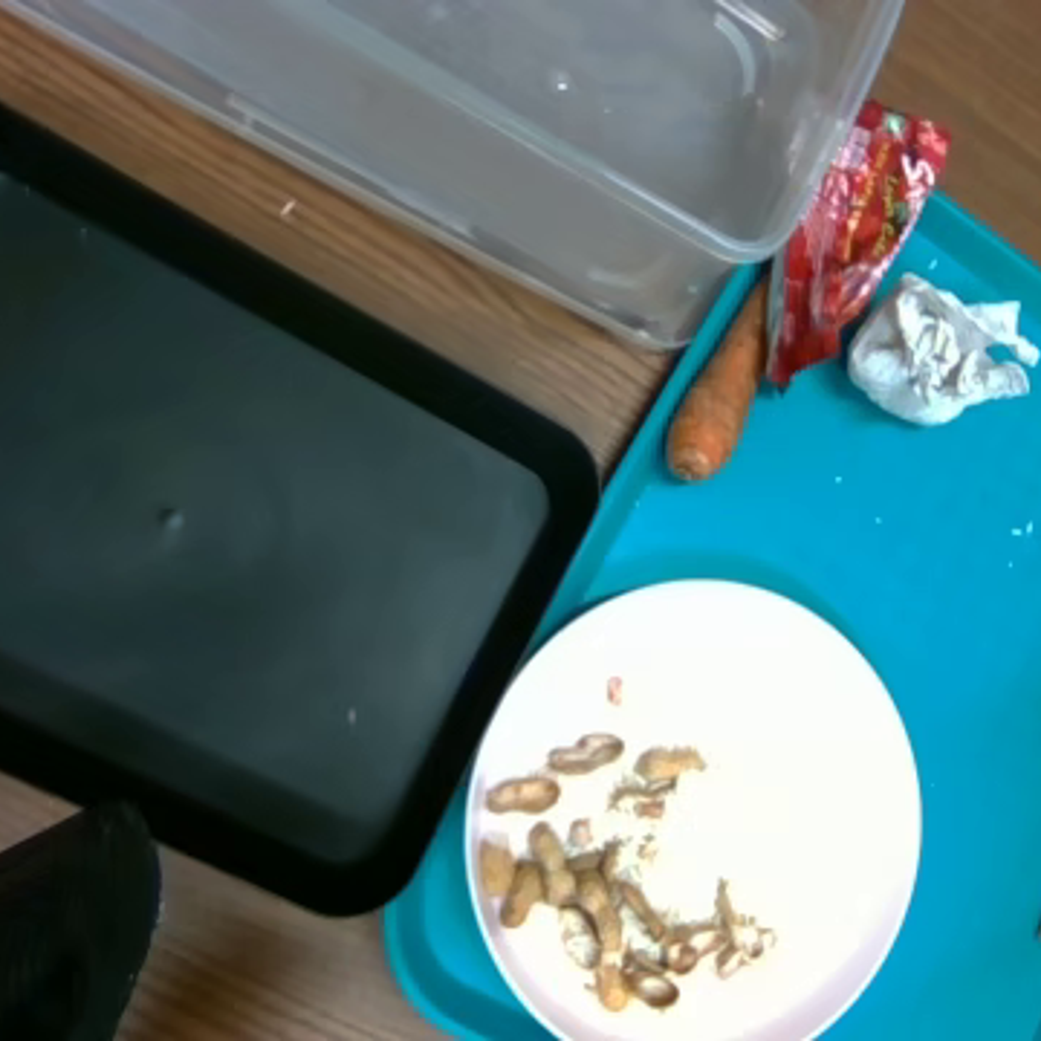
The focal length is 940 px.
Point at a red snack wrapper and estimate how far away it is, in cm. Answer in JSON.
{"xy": [831, 264], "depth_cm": 40.3}
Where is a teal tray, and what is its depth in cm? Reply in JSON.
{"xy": [981, 536], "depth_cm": 43.5}
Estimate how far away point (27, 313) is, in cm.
33.6
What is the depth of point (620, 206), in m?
0.31
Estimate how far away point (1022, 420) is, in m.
0.45
